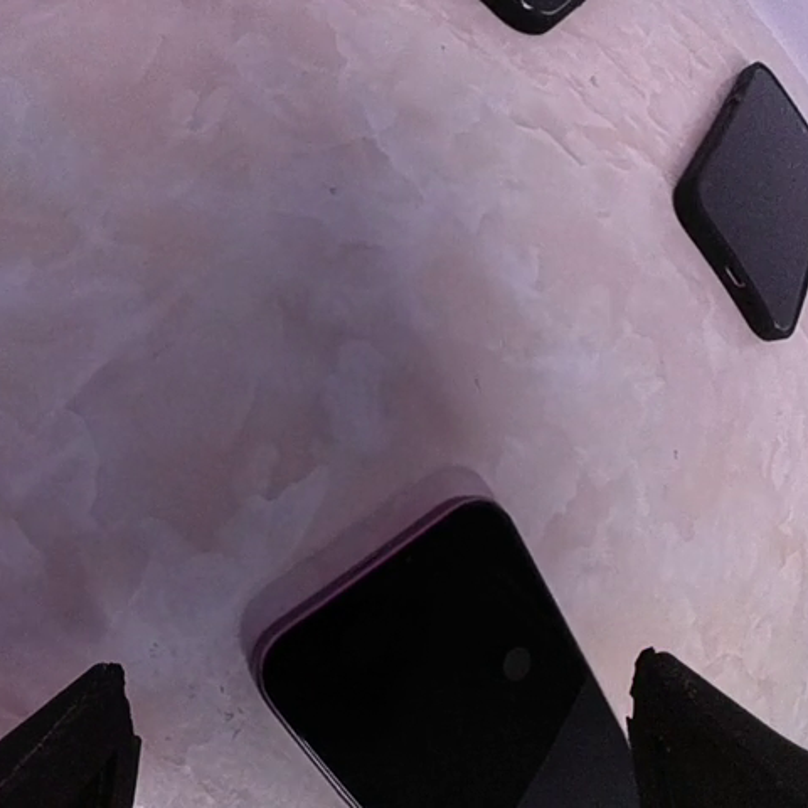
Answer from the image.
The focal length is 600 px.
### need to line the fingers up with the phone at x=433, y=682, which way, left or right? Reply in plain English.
Right, as far as I can tell.

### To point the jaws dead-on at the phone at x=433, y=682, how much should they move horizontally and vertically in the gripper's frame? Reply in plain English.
Move the gripper 13 mm right and 26 mm down.

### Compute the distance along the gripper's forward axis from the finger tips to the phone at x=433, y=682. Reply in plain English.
Roughly 23 mm.

